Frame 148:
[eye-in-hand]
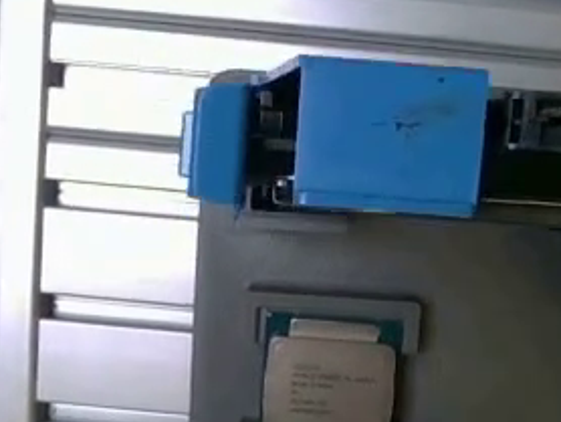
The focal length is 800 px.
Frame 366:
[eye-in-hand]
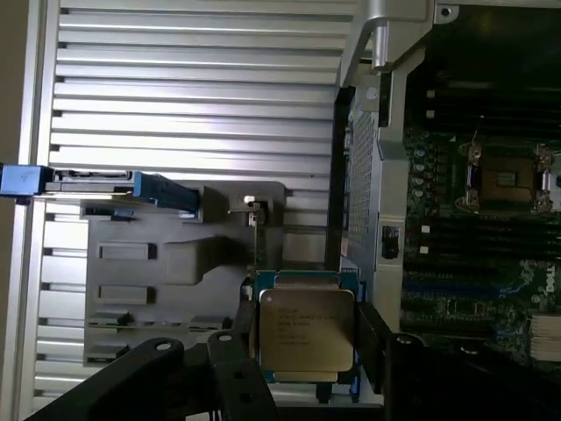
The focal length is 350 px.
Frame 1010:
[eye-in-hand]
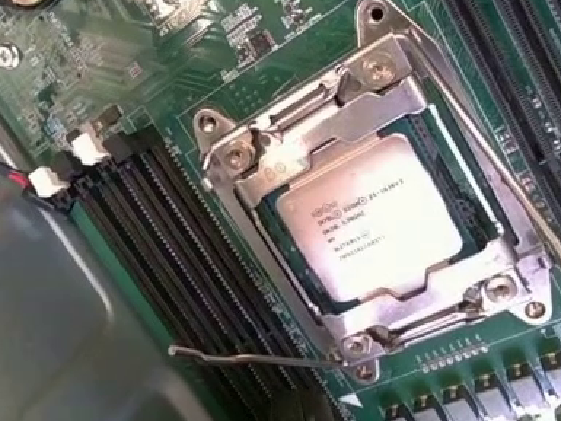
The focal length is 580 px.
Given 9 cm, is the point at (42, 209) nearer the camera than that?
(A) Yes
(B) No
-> (B)
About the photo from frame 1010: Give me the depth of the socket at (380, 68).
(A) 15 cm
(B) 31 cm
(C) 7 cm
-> (A)
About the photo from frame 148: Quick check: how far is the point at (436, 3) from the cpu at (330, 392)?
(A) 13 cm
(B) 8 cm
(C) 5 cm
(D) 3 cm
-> (A)
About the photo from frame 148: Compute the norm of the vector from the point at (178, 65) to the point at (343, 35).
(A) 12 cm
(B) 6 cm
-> (B)
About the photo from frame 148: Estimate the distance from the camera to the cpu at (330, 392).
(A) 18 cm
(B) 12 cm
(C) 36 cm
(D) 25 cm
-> (D)
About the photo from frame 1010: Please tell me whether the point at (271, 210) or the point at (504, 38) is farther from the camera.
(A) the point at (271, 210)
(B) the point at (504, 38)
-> (A)
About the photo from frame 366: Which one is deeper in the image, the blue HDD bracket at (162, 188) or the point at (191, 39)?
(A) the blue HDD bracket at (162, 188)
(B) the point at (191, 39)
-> (B)
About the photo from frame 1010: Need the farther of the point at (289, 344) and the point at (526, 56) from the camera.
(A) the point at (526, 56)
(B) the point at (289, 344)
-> (B)
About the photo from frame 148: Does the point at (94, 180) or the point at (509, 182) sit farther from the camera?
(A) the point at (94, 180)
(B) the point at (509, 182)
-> (A)
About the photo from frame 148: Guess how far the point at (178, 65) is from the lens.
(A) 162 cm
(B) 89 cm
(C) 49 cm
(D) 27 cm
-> (D)
